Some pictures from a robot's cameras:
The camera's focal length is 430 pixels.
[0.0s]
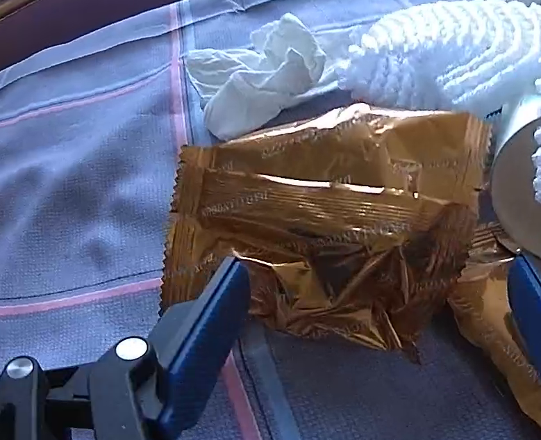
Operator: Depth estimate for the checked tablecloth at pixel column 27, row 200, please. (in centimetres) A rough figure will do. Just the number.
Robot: 19
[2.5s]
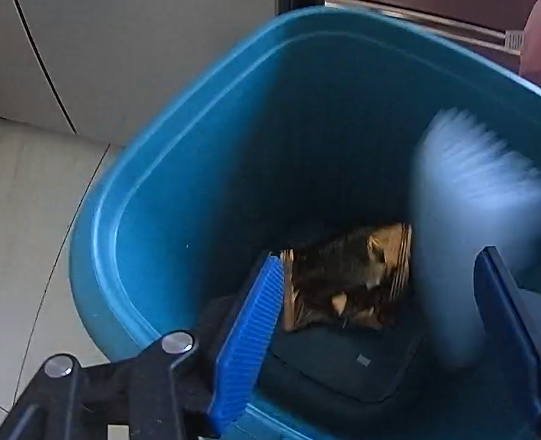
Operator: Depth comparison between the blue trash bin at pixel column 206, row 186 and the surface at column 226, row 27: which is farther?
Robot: surface at column 226, row 27
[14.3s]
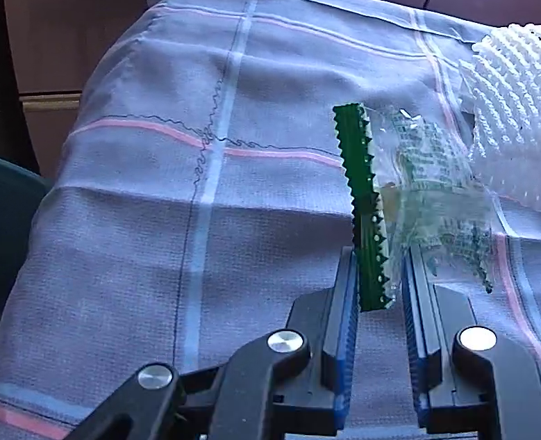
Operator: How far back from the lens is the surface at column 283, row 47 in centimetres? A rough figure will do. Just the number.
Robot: 30
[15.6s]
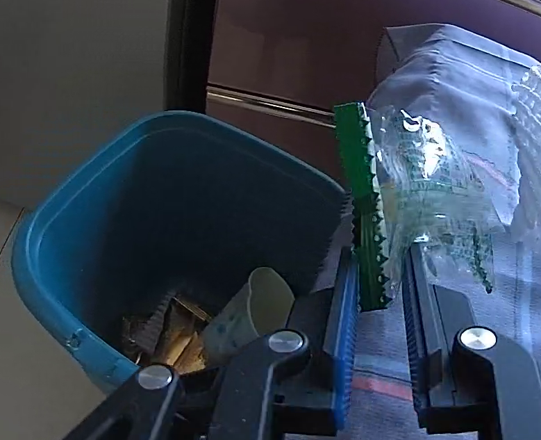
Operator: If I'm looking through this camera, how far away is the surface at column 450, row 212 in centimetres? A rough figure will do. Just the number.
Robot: 12
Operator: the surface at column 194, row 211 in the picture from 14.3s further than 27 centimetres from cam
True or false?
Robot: False
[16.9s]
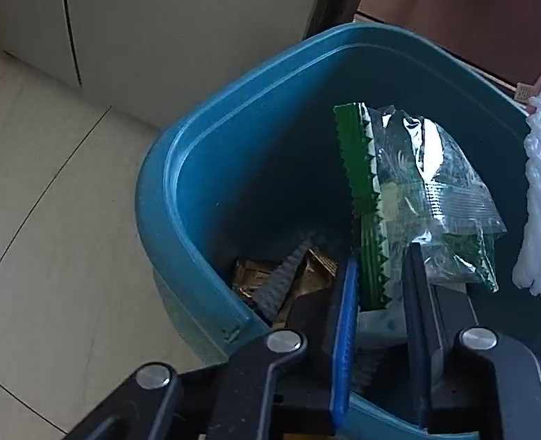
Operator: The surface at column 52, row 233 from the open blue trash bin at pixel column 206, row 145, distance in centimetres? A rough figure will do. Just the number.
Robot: 79
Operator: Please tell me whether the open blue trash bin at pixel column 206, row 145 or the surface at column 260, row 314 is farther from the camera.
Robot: surface at column 260, row 314
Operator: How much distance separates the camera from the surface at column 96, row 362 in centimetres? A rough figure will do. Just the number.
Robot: 75
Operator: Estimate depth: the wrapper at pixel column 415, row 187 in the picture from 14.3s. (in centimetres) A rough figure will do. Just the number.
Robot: 12
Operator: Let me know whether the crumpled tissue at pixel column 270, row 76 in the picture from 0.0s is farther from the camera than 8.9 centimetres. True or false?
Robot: True
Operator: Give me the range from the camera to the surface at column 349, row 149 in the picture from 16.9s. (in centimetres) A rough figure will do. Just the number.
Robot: 12
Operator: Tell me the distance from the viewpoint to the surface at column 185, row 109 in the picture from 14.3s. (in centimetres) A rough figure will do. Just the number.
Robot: 24
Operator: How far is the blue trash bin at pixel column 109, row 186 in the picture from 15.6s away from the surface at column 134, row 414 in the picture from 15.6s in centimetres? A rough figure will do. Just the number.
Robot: 26
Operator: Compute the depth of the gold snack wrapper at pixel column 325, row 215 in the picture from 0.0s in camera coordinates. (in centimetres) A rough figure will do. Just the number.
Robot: 11
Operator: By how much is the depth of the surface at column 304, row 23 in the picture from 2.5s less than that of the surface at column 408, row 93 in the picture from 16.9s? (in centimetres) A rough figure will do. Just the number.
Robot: 6
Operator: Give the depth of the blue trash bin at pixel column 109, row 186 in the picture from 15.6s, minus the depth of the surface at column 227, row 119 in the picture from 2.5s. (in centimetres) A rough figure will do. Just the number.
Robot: 12
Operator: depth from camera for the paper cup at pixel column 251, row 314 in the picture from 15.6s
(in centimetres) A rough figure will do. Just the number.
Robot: 35
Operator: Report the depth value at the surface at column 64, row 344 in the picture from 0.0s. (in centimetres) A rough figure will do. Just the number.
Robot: 15
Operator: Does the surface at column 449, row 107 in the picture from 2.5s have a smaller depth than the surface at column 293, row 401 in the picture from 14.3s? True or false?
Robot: False
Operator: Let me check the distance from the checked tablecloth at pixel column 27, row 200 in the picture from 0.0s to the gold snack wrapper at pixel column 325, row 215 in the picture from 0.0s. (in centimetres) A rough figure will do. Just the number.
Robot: 16
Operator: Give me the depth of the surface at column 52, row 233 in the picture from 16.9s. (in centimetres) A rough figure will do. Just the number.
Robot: 84
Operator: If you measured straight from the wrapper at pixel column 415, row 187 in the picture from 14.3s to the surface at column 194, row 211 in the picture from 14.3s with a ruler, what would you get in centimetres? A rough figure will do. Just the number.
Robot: 11
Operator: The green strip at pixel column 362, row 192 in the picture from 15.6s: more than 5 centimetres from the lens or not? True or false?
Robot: True
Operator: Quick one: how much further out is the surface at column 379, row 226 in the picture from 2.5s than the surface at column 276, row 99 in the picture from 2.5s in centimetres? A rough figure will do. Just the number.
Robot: 6
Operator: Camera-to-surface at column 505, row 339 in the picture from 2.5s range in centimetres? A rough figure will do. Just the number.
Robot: 8
